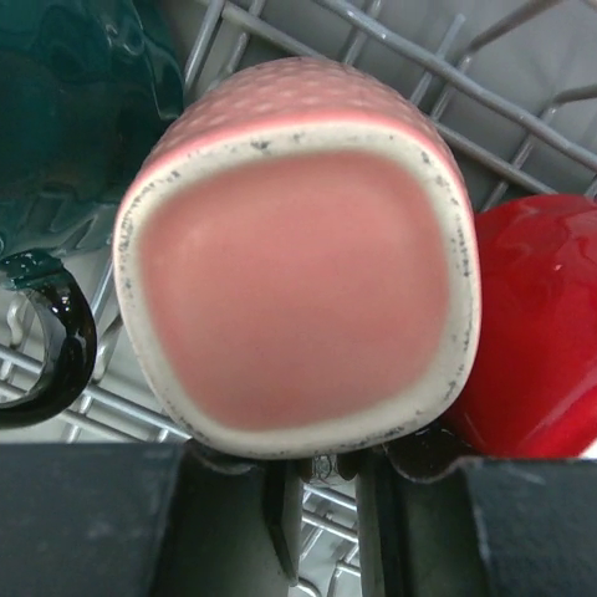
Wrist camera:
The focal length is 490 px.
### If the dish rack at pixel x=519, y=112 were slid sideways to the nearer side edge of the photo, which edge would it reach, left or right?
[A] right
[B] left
A

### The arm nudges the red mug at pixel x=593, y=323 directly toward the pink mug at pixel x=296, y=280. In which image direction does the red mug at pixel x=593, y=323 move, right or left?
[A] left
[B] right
A

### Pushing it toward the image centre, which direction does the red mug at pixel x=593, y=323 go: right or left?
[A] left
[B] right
A

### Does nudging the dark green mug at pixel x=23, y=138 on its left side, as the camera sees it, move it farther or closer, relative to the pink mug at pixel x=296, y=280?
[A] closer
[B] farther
A

